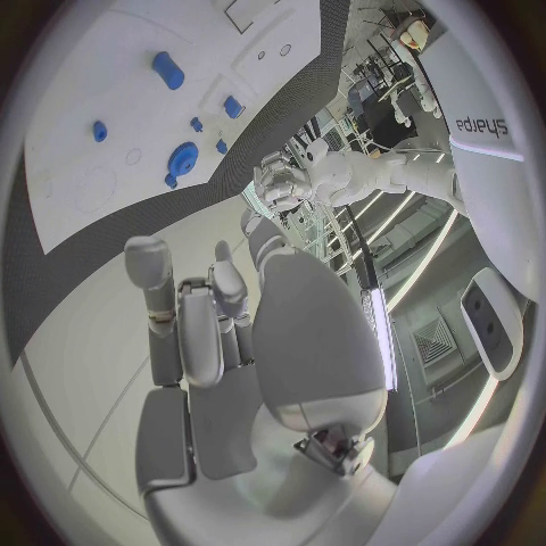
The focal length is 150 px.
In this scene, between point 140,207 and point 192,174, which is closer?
point 140,207

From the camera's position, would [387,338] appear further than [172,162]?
Yes

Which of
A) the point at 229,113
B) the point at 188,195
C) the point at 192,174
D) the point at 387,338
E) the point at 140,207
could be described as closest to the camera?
the point at 229,113

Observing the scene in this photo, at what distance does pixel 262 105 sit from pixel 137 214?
12.77 inches

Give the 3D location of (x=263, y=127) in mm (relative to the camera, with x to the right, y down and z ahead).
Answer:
(-13, -332, 366)

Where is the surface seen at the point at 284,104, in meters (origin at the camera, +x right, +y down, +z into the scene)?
(0.046, -0.364, 0.318)

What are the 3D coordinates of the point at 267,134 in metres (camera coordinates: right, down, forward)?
(0.001, -0.363, 0.428)

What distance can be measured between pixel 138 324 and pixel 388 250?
15.254 ft

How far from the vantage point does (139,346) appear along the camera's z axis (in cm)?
81.4

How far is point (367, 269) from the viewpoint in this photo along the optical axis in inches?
25.49

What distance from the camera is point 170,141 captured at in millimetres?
176

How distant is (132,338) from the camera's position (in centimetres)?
79.0

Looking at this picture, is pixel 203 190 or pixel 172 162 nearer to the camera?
pixel 172 162

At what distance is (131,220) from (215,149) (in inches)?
8.66

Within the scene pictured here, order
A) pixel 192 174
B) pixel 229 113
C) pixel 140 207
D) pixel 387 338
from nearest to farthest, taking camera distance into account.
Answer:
1. pixel 229 113
2. pixel 140 207
3. pixel 192 174
4. pixel 387 338

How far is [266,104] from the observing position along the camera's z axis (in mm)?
274

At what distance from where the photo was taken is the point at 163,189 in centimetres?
25.7

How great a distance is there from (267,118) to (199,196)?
281 mm

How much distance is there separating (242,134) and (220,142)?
0.09 m

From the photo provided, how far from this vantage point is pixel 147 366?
82.0 cm

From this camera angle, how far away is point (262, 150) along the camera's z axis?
0.52 m

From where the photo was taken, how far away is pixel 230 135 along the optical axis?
0.29 m

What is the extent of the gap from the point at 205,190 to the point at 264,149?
266 millimetres
